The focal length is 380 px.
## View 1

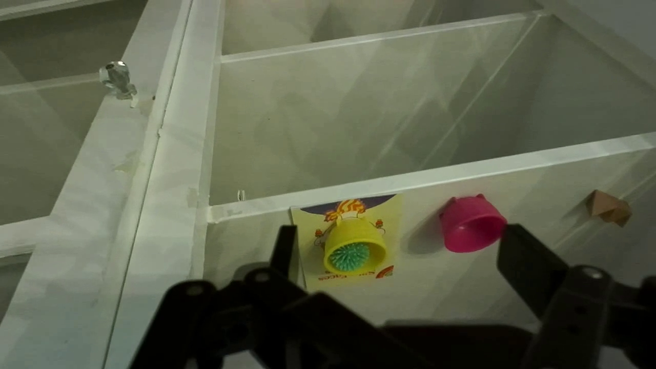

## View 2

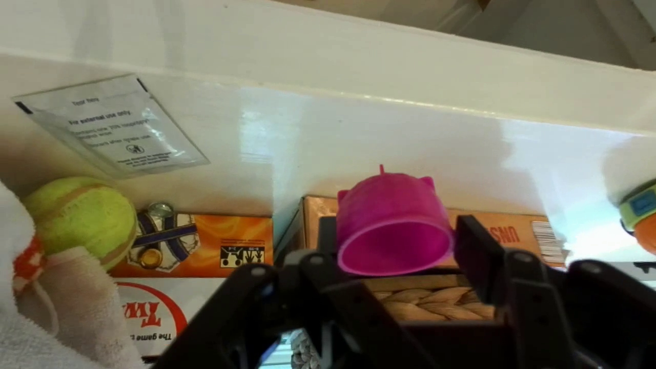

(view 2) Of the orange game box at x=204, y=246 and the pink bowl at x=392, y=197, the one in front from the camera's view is the pink bowl.
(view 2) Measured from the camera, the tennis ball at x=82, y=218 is 21.6 centimeters away.
